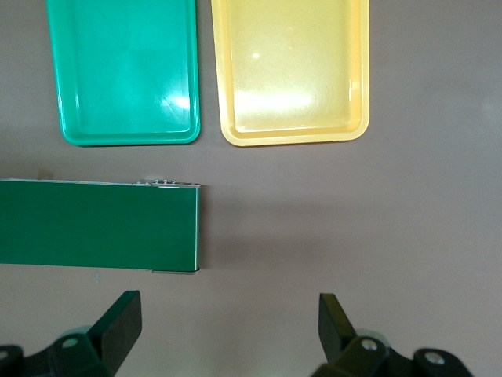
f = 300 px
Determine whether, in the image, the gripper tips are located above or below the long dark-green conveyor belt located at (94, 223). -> below
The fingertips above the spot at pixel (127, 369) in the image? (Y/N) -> Y
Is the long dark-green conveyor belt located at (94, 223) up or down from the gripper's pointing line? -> down
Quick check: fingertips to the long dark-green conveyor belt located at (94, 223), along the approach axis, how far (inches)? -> approximately 14.1 inches
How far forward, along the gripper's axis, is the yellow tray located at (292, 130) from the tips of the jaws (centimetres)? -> approximately 41.5 centimetres
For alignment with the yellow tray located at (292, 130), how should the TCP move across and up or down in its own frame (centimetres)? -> right: 8.7 centimetres; up: 12.2 centimetres
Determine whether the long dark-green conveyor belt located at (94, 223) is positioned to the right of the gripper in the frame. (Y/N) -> N
